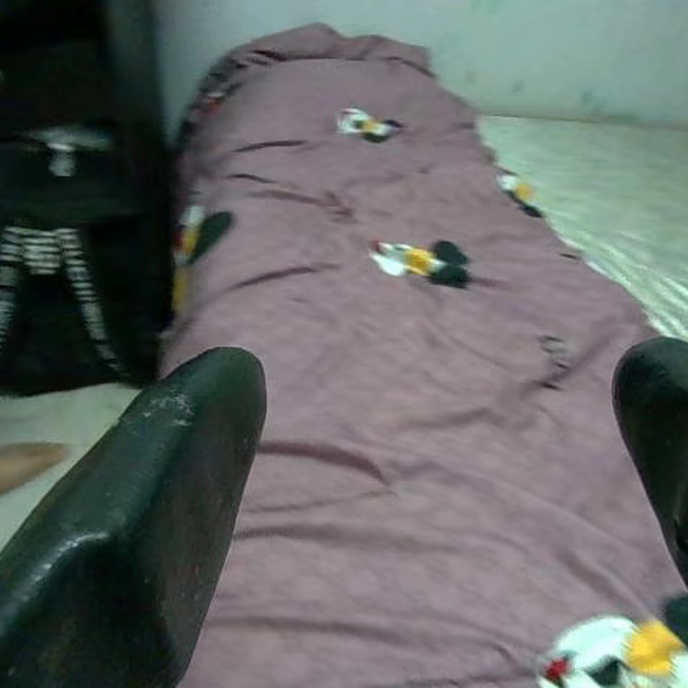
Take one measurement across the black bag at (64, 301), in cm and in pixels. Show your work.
Real size ≈ 38.5 cm
Edge pixels: (46, 146), (74, 385)
Apparent size = √((74 − 46)² + (385 − 146)²) = 241 px
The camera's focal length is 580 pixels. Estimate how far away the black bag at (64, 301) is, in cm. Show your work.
Distance = focal length × real size ÷ apparent size = 580 × 38.5 ÷ 241 = 92.7 cm
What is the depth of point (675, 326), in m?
0.684
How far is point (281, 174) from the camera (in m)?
0.818
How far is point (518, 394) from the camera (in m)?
0.507
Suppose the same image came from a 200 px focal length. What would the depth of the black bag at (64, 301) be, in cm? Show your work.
Distance = focal length × real size ÷ apparent size = 200 × 38.5 ÷ 241 = 32.0 cm
